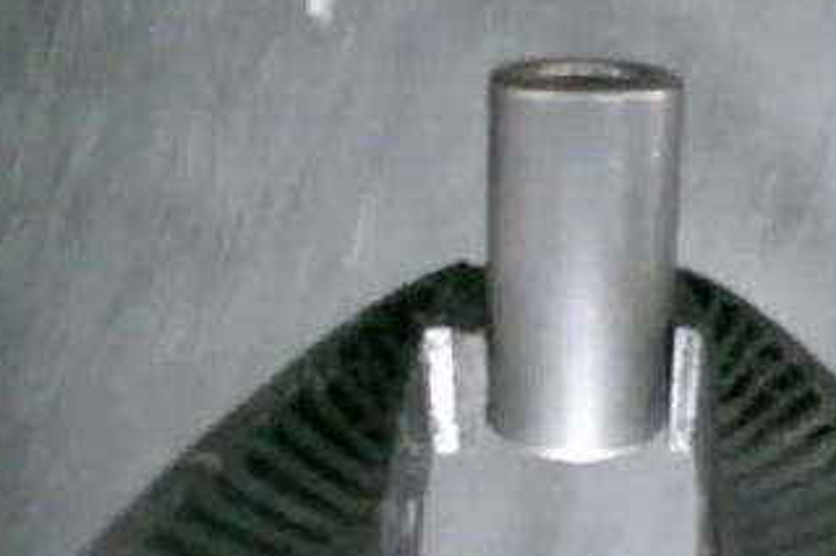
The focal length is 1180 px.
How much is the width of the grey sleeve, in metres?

I'd estimate 0.020m.

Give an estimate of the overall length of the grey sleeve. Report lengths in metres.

0.042m or so.

